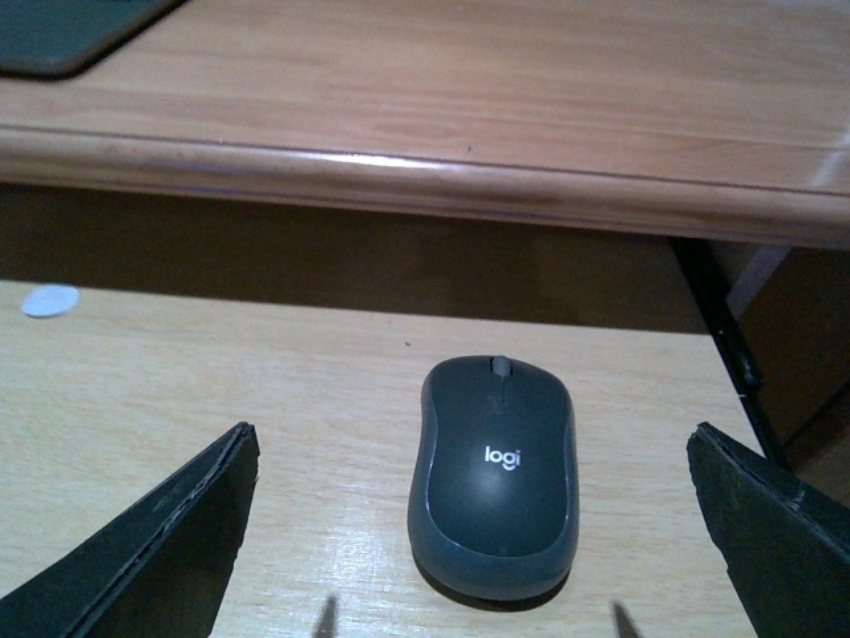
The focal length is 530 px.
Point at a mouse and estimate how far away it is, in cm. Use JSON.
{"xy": [494, 480], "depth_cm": 16.6}
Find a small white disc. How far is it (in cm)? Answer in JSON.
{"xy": [51, 303], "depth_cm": 24.9}
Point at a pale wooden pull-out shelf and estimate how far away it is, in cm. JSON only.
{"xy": [198, 386], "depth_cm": 22.5}
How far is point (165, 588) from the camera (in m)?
0.07
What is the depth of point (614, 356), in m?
0.25
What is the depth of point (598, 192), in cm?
21.2
